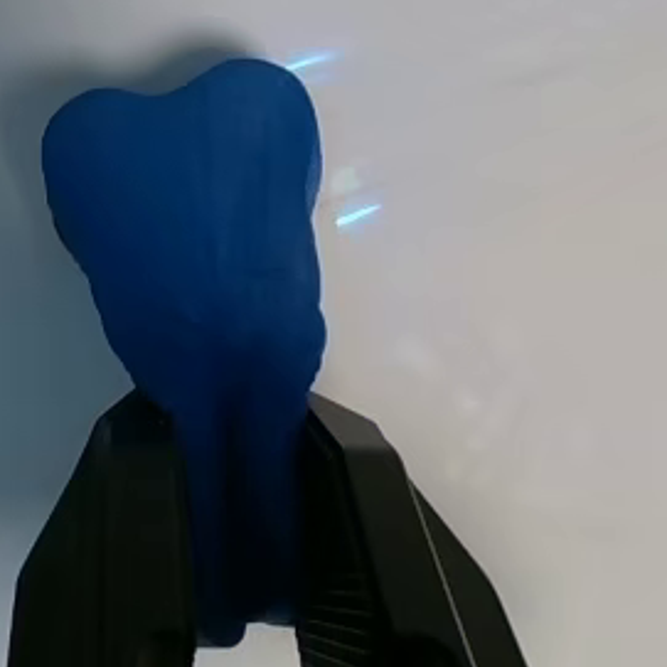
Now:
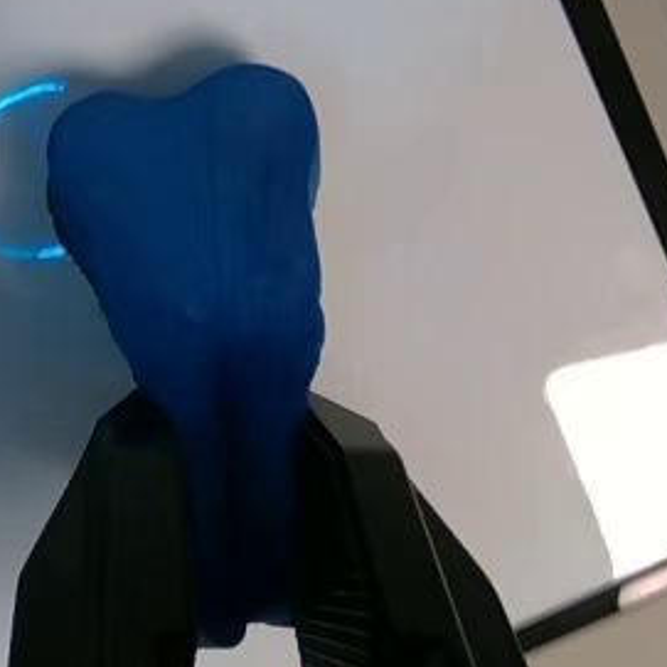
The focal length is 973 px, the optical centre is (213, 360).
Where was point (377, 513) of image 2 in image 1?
on the gripper
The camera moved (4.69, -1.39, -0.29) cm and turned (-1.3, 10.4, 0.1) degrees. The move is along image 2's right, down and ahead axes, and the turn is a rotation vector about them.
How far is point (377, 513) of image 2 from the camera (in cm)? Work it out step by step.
Match in image 1: it moves with the camera, so can't triangulate
Depth ≈ 10.6 cm
